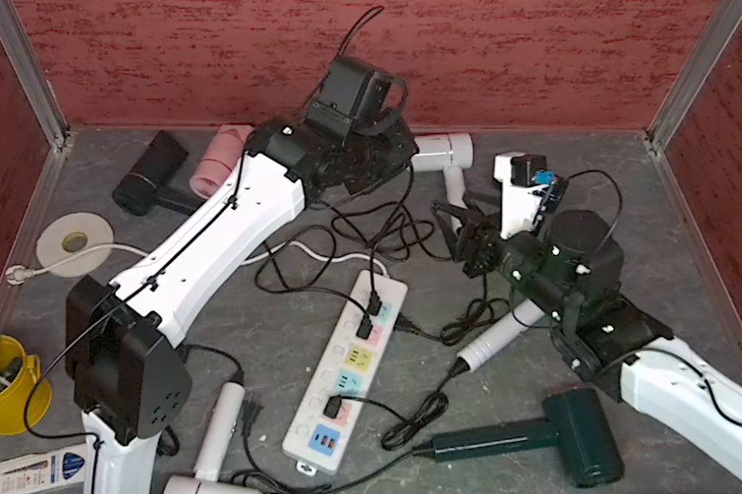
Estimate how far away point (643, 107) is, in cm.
122.4
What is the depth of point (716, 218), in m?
1.106
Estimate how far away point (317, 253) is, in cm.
103.5
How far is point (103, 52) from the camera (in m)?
1.125
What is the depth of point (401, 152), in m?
0.727
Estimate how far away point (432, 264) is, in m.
1.045
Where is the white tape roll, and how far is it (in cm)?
(64, 233), 107.2 cm
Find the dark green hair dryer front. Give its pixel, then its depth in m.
(574, 417), 0.835 m
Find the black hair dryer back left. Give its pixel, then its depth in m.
(139, 188), 1.074 m
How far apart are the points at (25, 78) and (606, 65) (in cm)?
104.8
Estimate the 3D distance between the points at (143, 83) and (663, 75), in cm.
96.8
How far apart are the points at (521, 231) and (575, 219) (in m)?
0.085
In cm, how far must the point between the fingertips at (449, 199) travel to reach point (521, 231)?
11.4
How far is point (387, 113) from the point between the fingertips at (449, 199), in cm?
14.0
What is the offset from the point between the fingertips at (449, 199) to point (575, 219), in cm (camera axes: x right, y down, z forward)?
9.2, 1.6, -16.8
